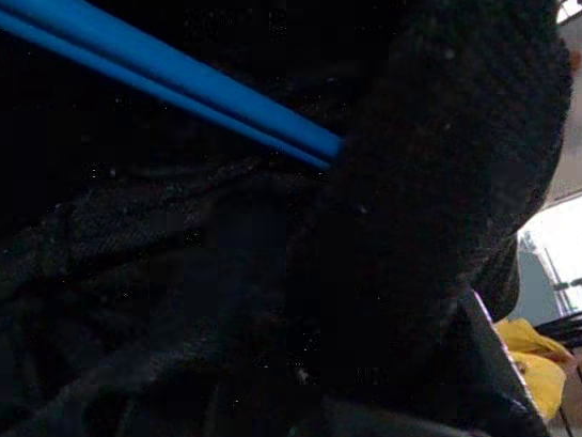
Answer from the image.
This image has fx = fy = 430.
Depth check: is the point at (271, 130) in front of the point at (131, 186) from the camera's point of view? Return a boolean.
True
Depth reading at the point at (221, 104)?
The depth is 6.6 cm.
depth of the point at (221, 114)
The point at (221, 114) sits about 6.8 cm away.
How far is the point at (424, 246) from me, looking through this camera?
Looks like 5.9 cm.
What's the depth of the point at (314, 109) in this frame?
It's 7.6 cm away.
